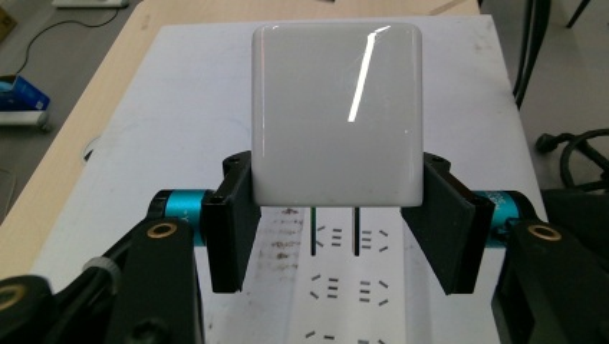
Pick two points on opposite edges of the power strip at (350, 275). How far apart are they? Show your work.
Real size ~ 8.4 cm
Endpoints: (298, 275), (404, 275)
Size in the image = 404 - 298 = 106 px
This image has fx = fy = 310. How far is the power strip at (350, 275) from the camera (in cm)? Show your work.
Distance from the camera = focal length * real size / size in the image = 310 * 8.4 / 106 = 24.6 cm
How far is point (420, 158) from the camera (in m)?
0.09
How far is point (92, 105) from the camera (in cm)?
44.6
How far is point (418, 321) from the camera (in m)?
0.25
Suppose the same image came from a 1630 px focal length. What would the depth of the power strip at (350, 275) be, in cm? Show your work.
Distance from the camera = focal length * real size / size in the image = 1630 * 8.4 / 106 = 129.2 cm
